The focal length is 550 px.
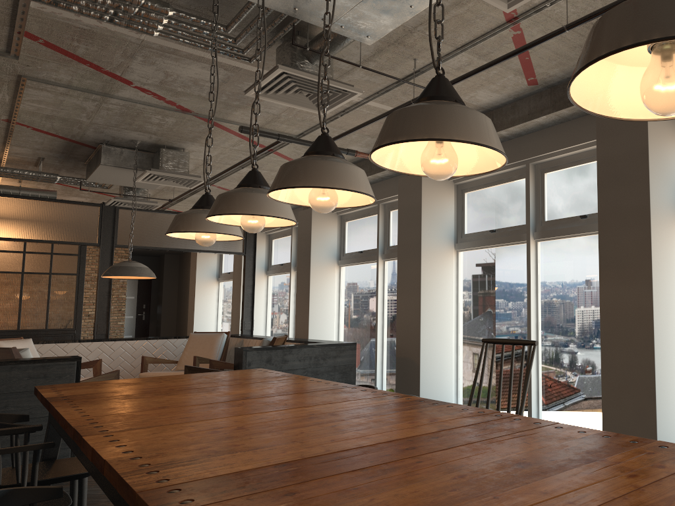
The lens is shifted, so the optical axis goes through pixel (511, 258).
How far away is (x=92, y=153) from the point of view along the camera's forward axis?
6597mm

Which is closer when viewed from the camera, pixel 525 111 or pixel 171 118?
pixel 525 111

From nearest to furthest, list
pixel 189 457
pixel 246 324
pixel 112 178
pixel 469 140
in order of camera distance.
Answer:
pixel 469 140
pixel 189 457
pixel 112 178
pixel 246 324

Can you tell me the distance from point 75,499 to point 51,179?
20.4 ft

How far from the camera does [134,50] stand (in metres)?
4.05

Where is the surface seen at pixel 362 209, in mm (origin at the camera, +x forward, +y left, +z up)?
(7851, 2129, 697)

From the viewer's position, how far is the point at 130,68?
14.3 ft

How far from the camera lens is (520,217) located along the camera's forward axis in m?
5.65

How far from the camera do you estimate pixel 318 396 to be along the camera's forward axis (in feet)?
7.98

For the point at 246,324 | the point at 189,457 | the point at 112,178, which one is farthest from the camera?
the point at 246,324

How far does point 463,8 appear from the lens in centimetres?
353

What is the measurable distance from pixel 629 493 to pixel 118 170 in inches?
295

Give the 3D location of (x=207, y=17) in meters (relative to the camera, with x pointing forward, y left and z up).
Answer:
(3.61, 2.00, 1.59)

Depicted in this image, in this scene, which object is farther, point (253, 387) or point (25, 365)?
point (25, 365)

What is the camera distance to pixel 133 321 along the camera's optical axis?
14117mm

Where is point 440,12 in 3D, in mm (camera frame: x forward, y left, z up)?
(3580, 467, 1605)

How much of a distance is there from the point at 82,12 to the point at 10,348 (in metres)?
2.87

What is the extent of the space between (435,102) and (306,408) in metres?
1.38

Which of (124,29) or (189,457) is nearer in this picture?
(189,457)

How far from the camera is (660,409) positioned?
3831 millimetres

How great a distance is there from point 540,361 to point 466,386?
3.79ft

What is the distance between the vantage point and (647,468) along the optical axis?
1.29 meters

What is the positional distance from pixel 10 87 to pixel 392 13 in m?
3.94
